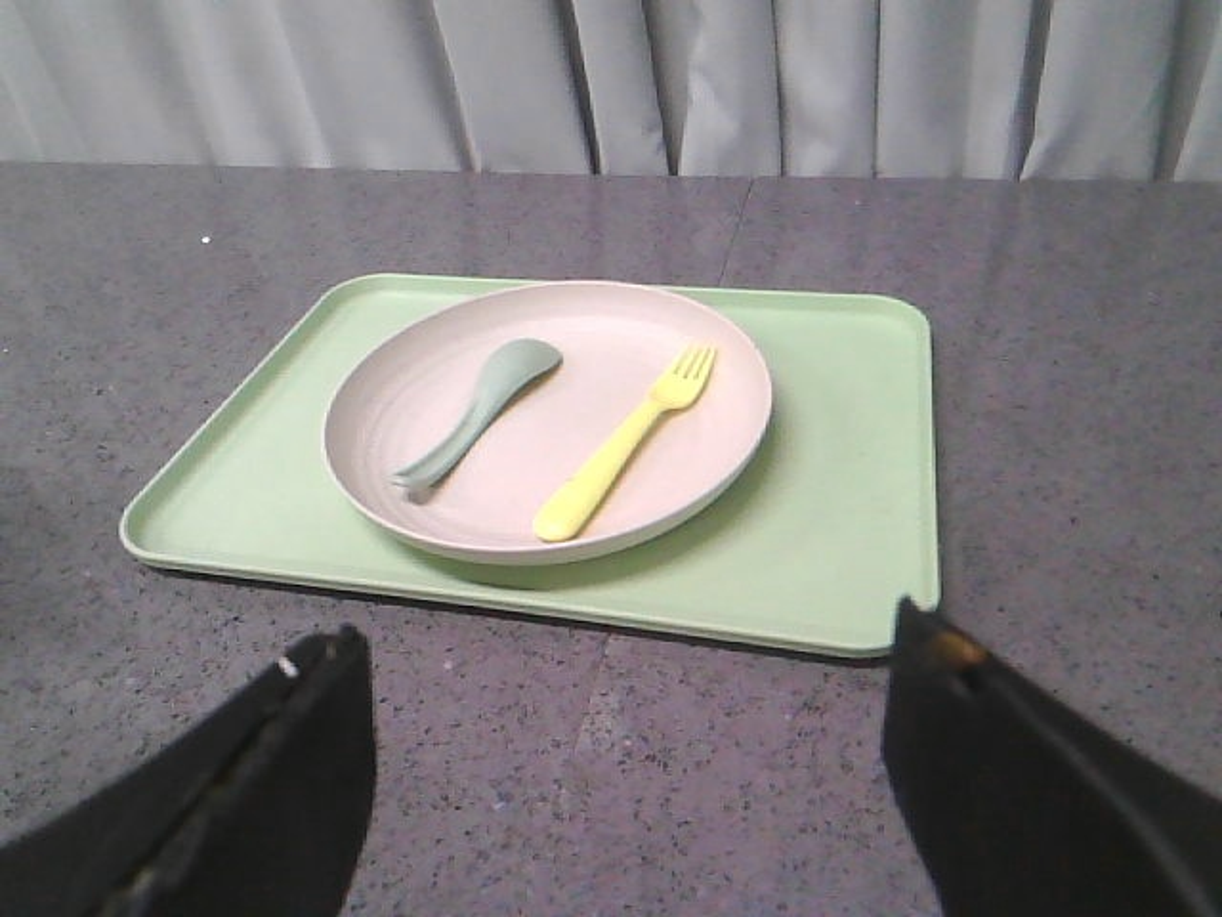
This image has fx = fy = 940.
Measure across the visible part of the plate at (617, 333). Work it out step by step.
Real span ≈ 21.8 cm
Opposite edges: (323, 443), (769, 403)
Span in the image = sqrt((769 - 323)^2 + (443 - 403)^2) = 448 px
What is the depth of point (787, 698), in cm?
35.9
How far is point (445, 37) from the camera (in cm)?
73.0
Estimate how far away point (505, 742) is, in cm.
35.5
